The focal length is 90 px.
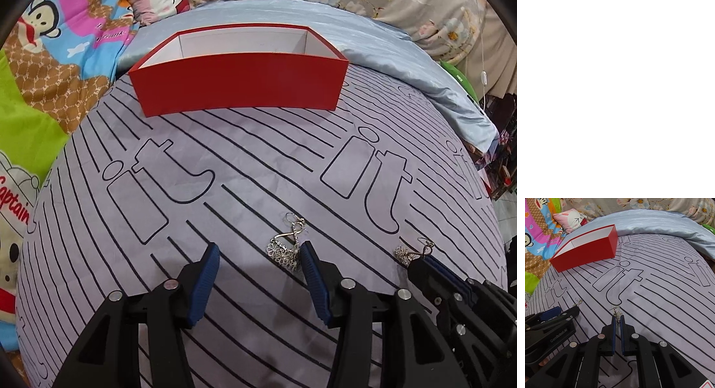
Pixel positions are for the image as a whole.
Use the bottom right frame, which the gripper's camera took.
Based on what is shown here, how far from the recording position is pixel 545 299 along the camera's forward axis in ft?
0.696

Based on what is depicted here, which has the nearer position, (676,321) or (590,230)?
(676,321)

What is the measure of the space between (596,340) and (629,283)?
12.6 centimetres

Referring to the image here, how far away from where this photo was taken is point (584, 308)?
16.4cm

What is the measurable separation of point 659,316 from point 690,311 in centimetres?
5.8

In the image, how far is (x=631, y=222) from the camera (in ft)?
1.249

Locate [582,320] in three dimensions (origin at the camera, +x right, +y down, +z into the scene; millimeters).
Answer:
(-69, 50, 150)

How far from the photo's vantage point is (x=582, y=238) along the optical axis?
0.340 meters

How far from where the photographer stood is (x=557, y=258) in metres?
0.228

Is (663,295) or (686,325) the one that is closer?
(686,325)

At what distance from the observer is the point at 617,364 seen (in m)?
0.097

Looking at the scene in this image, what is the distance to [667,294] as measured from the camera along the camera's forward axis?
0.464ft

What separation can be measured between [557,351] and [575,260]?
249 millimetres

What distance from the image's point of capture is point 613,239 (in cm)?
24.6

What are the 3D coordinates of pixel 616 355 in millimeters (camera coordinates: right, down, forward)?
(-5, 87, 105)

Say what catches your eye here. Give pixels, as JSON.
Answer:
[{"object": "pink pillow", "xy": [571, 219]}]

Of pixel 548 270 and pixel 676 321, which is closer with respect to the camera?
pixel 676 321

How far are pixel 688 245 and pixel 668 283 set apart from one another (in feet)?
0.825
